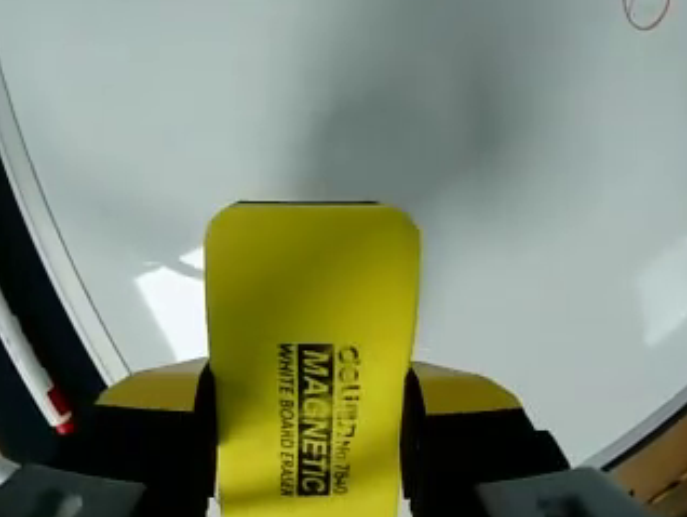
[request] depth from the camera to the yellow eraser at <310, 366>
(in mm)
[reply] about 96 millimetres
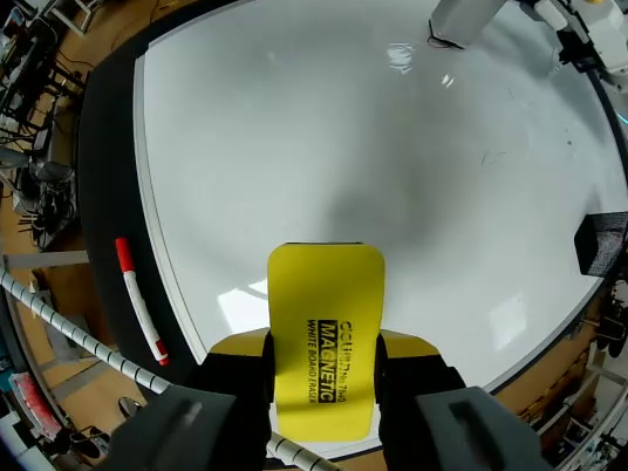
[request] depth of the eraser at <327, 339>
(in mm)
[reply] about 96 millimetres
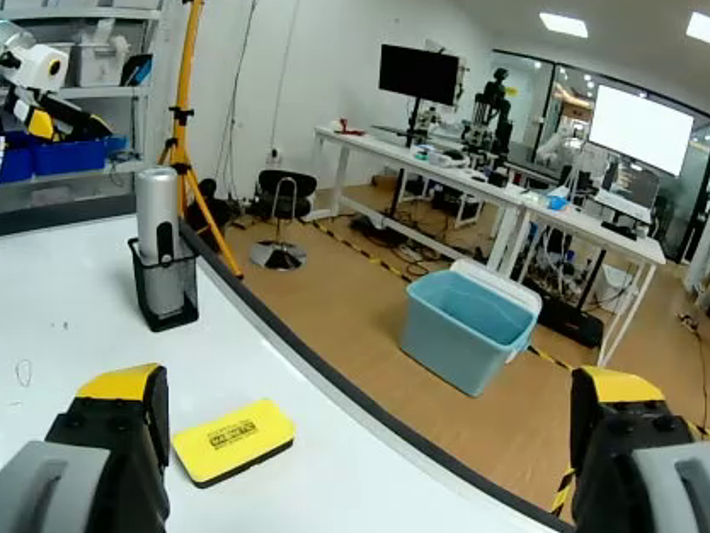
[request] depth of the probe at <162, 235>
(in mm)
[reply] about 377 millimetres
